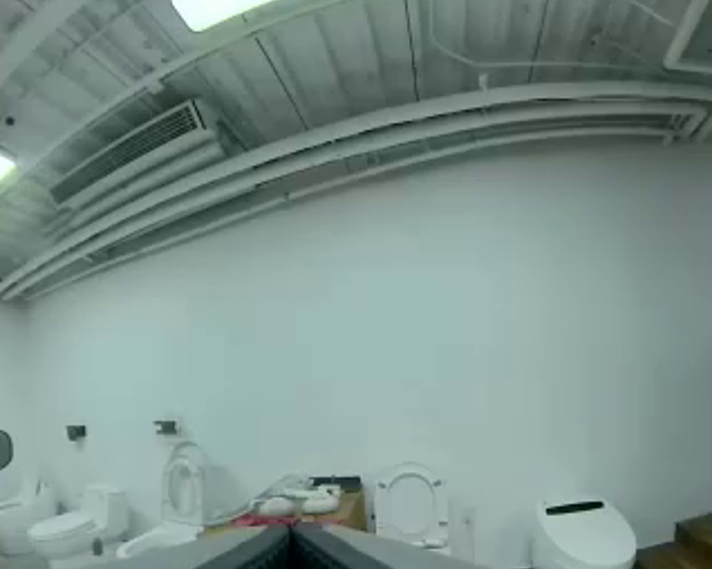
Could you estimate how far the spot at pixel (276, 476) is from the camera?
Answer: 6.0 feet
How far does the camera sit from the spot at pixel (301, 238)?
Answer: 7.4 feet
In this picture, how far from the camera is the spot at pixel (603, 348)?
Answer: 5.6 feet
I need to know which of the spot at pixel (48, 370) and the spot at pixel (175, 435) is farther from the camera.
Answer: the spot at pixel (48, 370)
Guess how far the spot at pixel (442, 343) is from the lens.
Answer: 6.2 feet
